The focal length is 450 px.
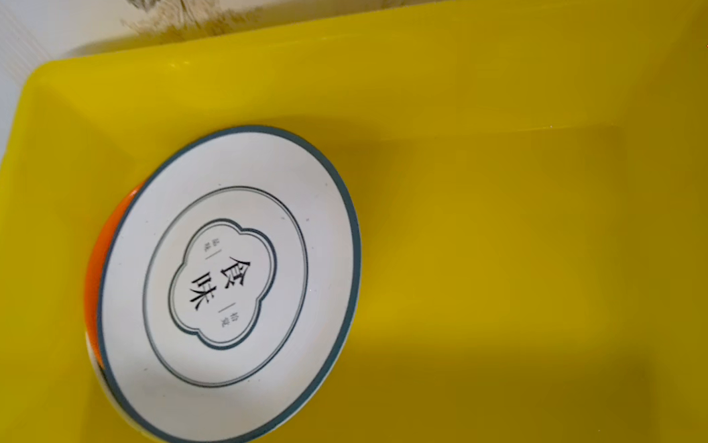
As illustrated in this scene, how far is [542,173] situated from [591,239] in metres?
0.04

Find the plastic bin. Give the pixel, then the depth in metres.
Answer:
(477, 86), 0.262 metres

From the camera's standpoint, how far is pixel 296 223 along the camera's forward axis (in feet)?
0.87

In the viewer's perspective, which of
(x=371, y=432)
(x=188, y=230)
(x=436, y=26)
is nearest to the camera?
(x=436, y=26)

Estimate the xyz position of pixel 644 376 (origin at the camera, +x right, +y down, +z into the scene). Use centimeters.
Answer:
(14.3, 7.4, 24.4)

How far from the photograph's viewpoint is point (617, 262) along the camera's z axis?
0.27 metres

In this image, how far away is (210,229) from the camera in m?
0.28

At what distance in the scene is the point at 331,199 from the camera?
252 mm

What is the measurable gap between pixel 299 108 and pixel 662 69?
0.604 ft

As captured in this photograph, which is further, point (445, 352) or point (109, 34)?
point (109, 34)

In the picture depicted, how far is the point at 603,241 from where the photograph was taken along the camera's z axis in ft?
0.89

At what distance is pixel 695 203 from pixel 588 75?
0.08 m

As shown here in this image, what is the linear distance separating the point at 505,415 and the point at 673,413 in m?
0.07

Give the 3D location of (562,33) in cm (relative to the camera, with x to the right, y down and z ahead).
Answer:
(9.4, -8.0, 22.9)

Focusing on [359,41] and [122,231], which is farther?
[122,231]

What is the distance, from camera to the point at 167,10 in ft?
0.94

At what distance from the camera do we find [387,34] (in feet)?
0.75

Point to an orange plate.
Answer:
[94, 280]

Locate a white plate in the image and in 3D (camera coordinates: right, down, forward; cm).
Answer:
(233, 288), at (-7.3, 3.8, 26.4)

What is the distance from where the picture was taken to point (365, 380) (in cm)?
26.4
